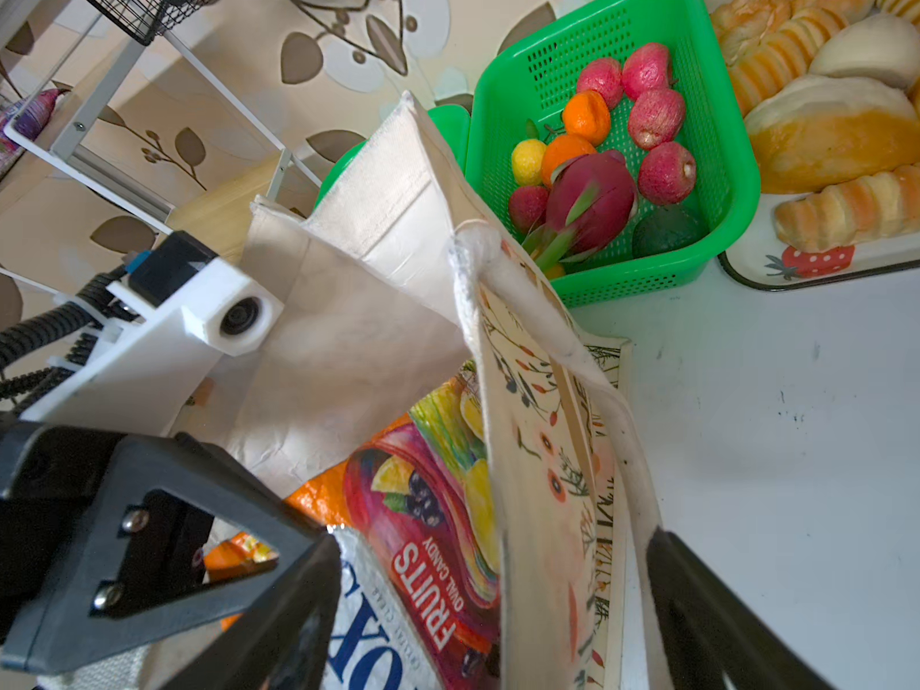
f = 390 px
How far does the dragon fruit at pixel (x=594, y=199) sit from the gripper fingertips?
About 32.5 centimeters
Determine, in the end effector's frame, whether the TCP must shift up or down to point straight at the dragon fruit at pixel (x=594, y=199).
Up
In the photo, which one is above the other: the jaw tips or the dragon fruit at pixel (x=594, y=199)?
The dragon fruit at pixel (x=594, y=199)
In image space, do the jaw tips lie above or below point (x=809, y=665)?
Above
